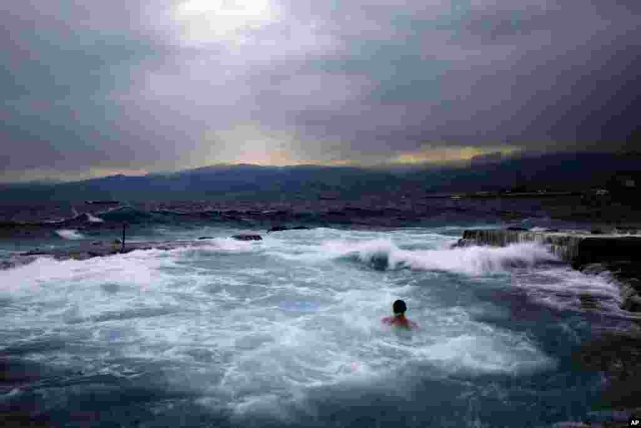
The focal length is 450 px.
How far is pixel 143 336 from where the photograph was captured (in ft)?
23.6

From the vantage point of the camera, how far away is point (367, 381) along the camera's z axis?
541 cm

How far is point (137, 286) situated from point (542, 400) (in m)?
9.46

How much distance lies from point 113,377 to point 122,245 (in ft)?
48.0

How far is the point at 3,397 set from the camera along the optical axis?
470 centimetres

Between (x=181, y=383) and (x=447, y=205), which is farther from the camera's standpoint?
(x=447, y=205)

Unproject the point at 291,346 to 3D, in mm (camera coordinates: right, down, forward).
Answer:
(-441, 2002, 6766)

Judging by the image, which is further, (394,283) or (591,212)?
(591,212)

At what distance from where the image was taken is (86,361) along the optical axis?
6023mm

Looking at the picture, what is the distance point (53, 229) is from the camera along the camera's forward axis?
105 ft

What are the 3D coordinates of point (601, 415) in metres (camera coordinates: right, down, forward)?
(2.65, 1.90, 4.21)

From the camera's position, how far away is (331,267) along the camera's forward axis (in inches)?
598

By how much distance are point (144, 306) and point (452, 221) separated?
116 feet

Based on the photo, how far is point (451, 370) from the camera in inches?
226

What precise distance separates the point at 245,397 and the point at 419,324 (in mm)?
3884

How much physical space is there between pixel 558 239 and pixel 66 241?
2550cm

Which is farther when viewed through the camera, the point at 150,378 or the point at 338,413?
the point at 150,378

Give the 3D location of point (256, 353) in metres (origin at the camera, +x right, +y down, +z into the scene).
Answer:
(-0.93, 2.02, 6.45)

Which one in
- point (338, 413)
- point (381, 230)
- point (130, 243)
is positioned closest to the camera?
point (338, 413)

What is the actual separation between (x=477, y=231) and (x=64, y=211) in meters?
53.2

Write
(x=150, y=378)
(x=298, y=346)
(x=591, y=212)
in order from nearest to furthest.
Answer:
(x=150, y=378), (x=298, y=346), (x=591, y=212)

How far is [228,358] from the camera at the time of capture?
20.5 ft

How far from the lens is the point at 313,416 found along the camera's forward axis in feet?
14.9
